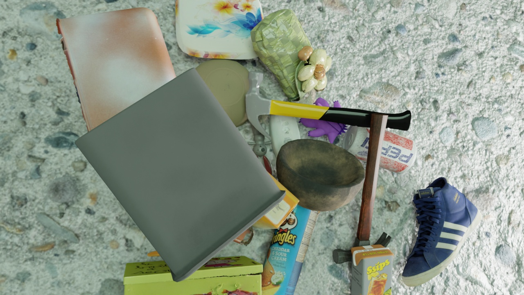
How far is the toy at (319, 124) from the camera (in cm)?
78.9
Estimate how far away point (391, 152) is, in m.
0.750
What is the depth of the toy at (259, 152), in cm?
76.1
